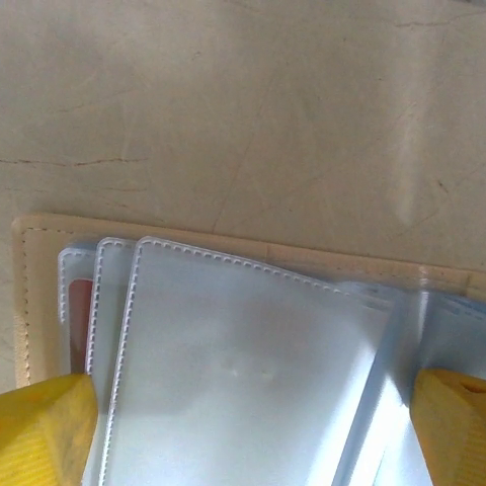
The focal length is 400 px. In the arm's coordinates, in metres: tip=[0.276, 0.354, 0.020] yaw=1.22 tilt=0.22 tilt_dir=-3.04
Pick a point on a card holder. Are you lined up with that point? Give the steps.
Card holder: pixel (252, 353)
Going straight down, the gripper lands at: (253, 394)
Error right in the image ≈ 0.000 m
Error up in the image ≈ 0.011 m
Image right, in the arm's axes = (cos(yaw), sin(yaw)) = (cos(1.22), sin(1.22)) = (0.344, 0.939)
Image up, in the arm's axes = (-sin(yaw), cos(yaw)) = (-0.939, 0.344)
Move = error right × image right + error up × image up = 0.000 × (0.344, 0.939) + 0.011 × (-0.939, 0.344) = (-0.010, 0.004) m
New position = tip + move = (0.276, 0.354) + (-0.010, 0.004) = (0.266, 0.358) m
Length of the move = √((-0.010)² + 0.004²) = 0.011 m
Lined up (within 0.02 m)? 0.011 < 0.02, so yes
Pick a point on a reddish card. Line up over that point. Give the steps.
Reddish card: pixel (79, 308)
Going straight down, the gripper lands at: (253, 394)
Error right in the image ≈ -0.042 m
Error up in the image ≈ 0.019 m
Image right, in the arm's axes = (cos(yaw), sin(yaw)) = (cos(1.22), sin(1.22)) = (0.344, 0.939)
Image up, in the arm's axes = (-sin(yaw), cos(yaw)) = (-0.939, 0.344)
Move = error right × image right + error up × image up = -0.042 × (0.344, 0.939) + 0.019 × (-0.939, 0.344) = (-0.032, -0.033) m
New position = tip + move = (0.276, 0.354) + (-0.032, -0.033) = (0.244, 0.321) m
Length of the move = √((-0.032)² + (-0.033)²) = 0.046 m
Lined up before the move (within 0.02 m)? 0.046 ≥ 0.02, so no
